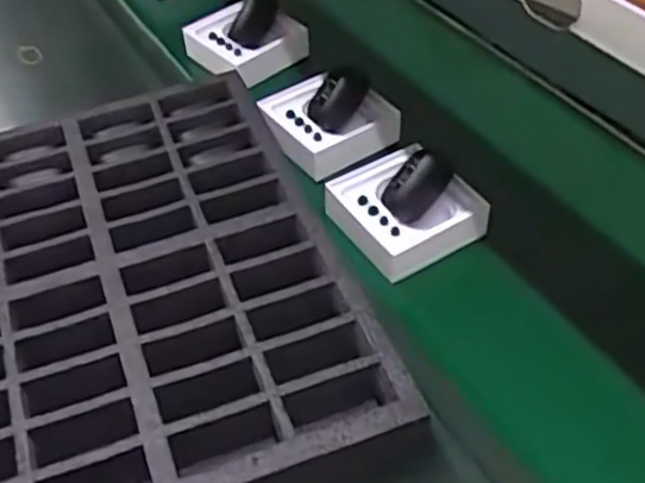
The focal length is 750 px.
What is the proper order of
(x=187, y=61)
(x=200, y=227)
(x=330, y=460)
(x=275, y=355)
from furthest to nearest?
(x=187, y=61) → (x=200, y=227) → (x=275, y=355) → (x=330, y=460)

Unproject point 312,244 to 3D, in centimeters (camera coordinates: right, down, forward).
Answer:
(-1.1, 0.3, 76.3)

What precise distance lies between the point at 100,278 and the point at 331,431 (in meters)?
0.287

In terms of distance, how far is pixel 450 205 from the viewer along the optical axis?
2.831 ft

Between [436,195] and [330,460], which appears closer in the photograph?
[330,460]

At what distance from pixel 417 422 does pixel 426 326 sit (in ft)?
0.837

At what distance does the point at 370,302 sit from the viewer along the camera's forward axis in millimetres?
712

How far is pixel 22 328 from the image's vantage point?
0.697 m

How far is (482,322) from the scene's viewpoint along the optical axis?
2.876ft

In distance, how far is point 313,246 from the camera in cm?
76.0

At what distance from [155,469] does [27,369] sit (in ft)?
0.516

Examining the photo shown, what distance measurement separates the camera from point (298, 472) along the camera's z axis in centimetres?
60.3

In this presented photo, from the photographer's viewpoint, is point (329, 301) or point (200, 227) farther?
point (200, 227)

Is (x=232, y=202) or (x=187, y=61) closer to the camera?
(x=232, y=202)

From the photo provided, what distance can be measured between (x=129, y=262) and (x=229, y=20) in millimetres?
547

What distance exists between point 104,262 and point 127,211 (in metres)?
0.079

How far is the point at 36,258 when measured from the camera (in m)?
0.766

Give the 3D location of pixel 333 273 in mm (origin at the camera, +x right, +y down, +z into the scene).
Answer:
(11, 31, 735)

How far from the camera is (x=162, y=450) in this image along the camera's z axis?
61.1 cm

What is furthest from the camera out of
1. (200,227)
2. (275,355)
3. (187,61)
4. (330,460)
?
(187,61)

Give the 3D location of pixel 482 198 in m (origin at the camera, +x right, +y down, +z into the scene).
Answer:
(0.181, -0.049, 0.863)

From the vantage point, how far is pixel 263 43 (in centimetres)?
113.0

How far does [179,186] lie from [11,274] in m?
0.201
